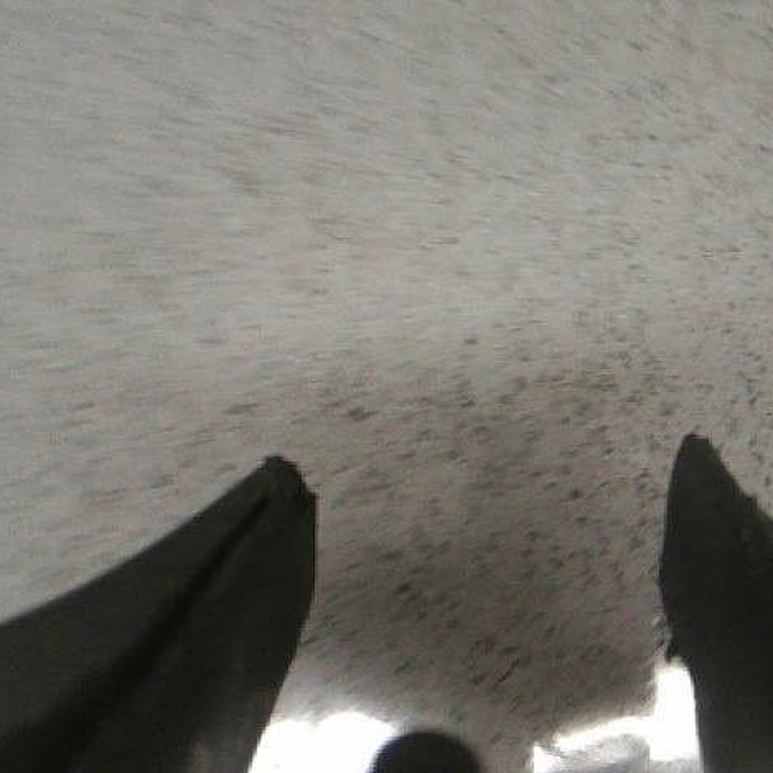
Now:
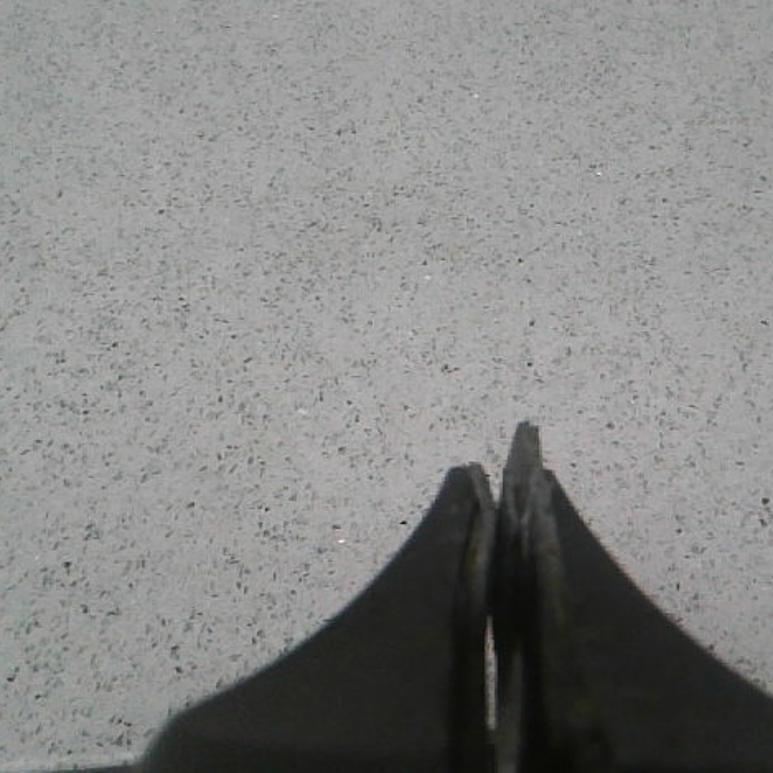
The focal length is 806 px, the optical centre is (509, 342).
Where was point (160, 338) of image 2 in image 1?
out of view
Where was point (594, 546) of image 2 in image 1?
on the gripper
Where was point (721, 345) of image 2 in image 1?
[721, 370]
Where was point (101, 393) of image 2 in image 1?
out of view
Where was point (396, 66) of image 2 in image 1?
out of view
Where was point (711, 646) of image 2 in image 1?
out of view
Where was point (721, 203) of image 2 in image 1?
[730, 142]
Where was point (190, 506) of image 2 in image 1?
hidden
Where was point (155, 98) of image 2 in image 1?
out of view
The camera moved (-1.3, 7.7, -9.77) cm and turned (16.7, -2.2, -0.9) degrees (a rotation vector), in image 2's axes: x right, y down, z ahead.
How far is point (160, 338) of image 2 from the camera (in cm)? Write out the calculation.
In image 1: out of view, so can't triangulate
Depth by eye ≈ 32.7 cm
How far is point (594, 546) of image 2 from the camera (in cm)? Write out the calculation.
In image 1: it moves with the camera, so can't triangulate
Depth by eye ≈ 9.7 cm
